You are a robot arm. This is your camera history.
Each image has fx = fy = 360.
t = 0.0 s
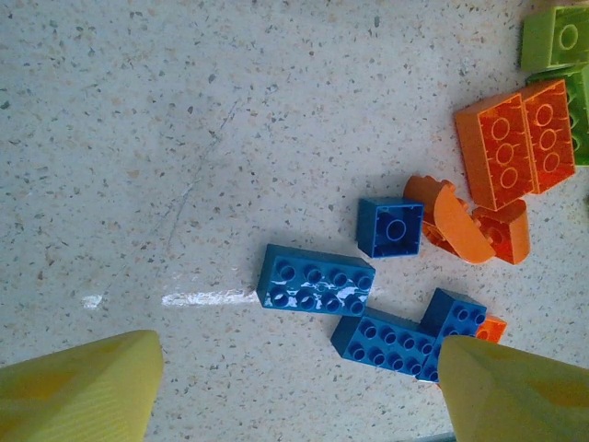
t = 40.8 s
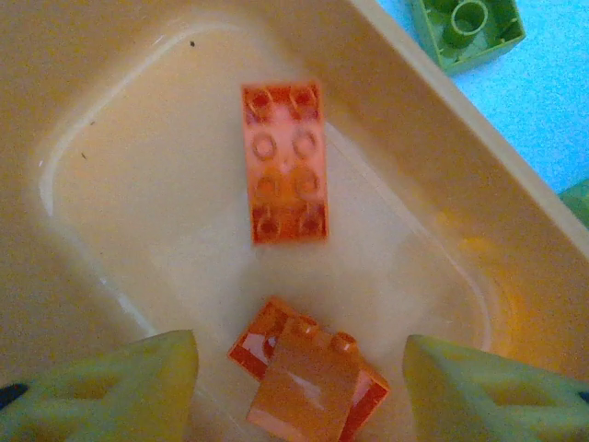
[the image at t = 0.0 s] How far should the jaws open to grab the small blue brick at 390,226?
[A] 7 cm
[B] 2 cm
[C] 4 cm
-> [C]
